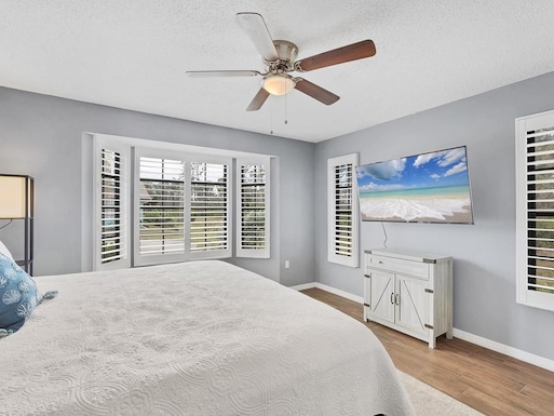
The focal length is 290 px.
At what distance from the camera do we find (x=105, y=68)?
2.38 metres

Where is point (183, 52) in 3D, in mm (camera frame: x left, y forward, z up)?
(714, 2142, 1177)

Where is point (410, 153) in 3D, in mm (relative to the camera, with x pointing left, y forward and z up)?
(-1677, 3693, 680)

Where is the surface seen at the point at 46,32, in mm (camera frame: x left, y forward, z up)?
(1576, 1896, 1198)

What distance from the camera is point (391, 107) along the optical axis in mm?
3412

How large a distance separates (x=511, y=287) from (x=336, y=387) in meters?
2.56

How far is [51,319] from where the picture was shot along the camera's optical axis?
1.38 metres

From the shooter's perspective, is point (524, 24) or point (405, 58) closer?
point (524, 24)

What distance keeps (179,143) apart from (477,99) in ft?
11.3

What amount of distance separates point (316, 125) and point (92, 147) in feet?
9.42

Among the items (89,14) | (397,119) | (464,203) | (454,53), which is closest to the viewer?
(89,14)

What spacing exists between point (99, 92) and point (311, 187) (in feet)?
11.2

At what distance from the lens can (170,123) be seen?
12.0 feet

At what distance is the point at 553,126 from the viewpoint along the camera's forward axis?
2.58 m

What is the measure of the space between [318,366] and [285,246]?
3570 mm

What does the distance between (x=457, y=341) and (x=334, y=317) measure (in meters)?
2.44

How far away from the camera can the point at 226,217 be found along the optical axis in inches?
180

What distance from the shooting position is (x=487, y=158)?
9.89 feet

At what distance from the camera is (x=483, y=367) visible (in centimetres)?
262

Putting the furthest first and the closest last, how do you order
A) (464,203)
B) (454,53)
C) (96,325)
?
(464,203) > (454,53) > (96,325)

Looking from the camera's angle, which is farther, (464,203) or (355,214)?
(355,214)

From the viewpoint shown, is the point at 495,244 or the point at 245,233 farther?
the point at 245,233

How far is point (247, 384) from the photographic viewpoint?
1040 mm
